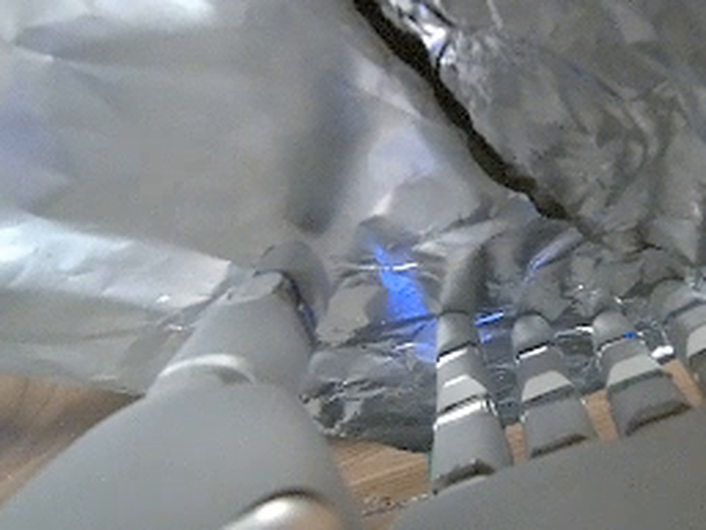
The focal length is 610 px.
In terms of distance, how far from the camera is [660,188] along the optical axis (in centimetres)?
12.0

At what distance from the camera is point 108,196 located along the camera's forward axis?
15.2cm

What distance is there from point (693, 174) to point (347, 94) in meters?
0.072

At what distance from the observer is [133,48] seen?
11.9 centimetres

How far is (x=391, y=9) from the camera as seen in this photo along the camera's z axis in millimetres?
104

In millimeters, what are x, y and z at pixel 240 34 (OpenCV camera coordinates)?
(-18, -36, 113)

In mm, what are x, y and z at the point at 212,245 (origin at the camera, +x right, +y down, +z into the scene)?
(-33, -4, 161)

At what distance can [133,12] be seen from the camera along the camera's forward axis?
0.372ft

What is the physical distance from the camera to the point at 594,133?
0.375ft

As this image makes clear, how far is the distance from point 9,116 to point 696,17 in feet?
0.424

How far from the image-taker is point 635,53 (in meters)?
0.101

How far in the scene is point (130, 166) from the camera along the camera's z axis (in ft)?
0.471

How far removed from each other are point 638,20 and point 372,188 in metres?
0.063

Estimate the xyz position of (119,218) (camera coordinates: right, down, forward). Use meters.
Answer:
(-0.052, -0.010, 0.158)

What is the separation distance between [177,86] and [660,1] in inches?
3.45

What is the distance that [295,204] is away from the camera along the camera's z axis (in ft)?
0.479

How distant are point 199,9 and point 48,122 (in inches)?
1.73
